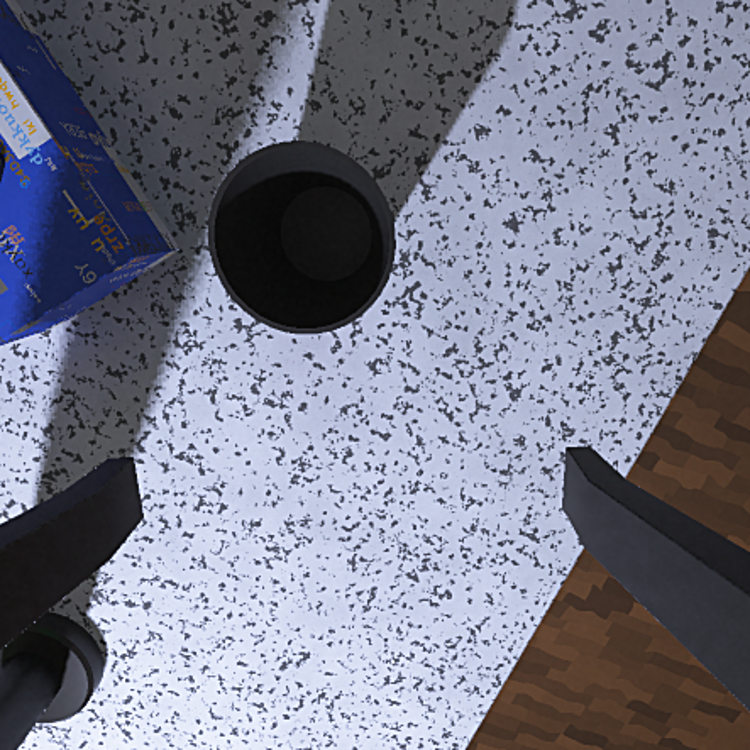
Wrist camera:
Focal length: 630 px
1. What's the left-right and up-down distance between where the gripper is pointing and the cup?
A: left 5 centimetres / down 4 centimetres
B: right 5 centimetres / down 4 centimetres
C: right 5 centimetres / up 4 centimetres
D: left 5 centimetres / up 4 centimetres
D: left 5 centimetres / up 4 centimetres
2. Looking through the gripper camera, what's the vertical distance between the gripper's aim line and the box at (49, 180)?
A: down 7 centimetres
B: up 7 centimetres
B: up 7 centimetres
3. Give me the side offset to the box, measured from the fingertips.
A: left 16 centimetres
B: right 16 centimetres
A: left 16 centimetres
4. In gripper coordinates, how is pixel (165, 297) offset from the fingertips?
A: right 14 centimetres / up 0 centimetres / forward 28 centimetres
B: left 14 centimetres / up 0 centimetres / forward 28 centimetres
B: left 14 centimetres / up 0 centimetres / forward 28 centimetres
